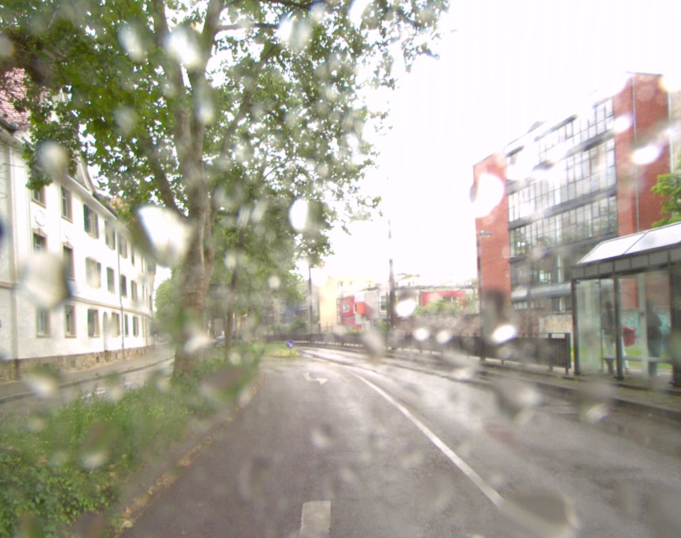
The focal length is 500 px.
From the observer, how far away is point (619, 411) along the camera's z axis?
28.8 feet

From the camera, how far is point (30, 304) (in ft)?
68.0

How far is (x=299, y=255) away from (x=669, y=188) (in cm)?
2164

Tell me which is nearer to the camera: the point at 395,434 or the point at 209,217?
the point at 395,434

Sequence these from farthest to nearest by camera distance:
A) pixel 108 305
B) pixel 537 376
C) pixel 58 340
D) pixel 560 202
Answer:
pixel 560 202 > pixel 108 305 > pixel 58 340 > pixel 537 376

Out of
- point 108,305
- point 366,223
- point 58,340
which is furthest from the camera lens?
point 108,305

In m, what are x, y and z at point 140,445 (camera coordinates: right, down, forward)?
(-2.14, 1.87, 5.07)

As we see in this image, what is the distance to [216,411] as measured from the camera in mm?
8640

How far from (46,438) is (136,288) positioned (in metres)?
38.4

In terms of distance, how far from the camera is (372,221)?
61.6ft

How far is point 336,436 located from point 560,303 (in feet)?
122

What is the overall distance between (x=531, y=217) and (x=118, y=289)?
33.8 metres

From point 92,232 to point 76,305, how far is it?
624cm

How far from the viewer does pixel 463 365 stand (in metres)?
18.3

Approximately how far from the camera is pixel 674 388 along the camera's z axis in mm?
9029

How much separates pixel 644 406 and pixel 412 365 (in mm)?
12856

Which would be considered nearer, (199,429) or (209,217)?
(199,429)

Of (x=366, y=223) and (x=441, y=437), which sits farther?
(x=366, y=223)

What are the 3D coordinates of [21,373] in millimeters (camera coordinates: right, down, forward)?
(-12840, 4202, 19331)

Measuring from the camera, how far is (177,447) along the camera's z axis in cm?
630

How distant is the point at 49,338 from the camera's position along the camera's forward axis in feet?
72.4

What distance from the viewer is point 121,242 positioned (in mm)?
36611

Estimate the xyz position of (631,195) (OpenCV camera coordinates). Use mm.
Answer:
(19185, -4665, 34796)
